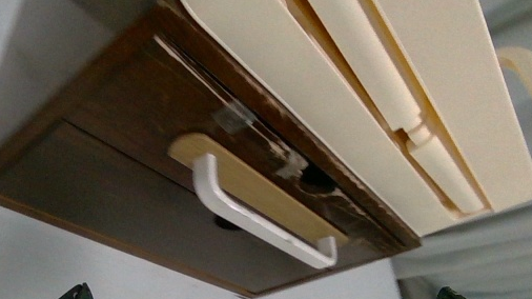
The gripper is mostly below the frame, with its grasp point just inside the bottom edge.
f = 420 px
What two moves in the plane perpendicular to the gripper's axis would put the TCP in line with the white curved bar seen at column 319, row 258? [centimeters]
right 7cm, down 13cm
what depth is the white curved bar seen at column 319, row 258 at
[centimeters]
33cm
